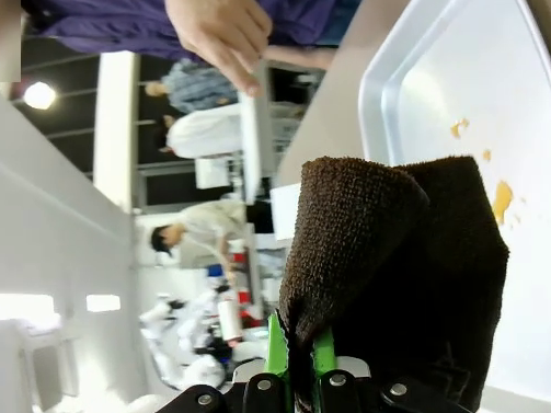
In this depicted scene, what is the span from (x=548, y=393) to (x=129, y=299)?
20.215 feet

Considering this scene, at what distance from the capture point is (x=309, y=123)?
850mm

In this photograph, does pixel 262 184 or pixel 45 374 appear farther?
pixel 45 374

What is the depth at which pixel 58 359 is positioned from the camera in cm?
298.0

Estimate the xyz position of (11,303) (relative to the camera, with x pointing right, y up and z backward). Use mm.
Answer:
(-1905, -685, -2378)

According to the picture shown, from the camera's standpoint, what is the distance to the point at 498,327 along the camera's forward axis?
274 mm

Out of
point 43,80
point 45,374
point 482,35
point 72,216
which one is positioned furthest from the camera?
point 43,80

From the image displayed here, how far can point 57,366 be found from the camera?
292.3 cm

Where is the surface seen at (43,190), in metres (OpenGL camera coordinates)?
(-2.085, 0.159, -3.173)

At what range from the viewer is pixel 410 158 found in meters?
0.41

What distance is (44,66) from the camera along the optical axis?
6.67 meters

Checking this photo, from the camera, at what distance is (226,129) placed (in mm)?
3909

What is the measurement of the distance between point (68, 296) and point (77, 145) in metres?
3.89

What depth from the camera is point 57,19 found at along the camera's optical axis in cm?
58.9

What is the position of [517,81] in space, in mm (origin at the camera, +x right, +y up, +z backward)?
(170, 89, -236)

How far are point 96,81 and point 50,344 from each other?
5.66 metres

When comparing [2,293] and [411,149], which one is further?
[2,293]

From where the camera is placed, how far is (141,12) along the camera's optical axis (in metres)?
0.58

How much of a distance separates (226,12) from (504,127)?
27.2 cm

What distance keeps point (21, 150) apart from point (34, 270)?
97.9cm

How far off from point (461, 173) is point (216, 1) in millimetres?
317

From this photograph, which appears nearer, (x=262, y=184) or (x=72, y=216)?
(x=262, y=184)

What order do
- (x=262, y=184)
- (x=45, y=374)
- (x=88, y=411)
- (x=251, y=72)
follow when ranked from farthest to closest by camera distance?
(x=88, y=411) → (x=45, y=374) → (x=262, y=184) → (x=251, y=72)
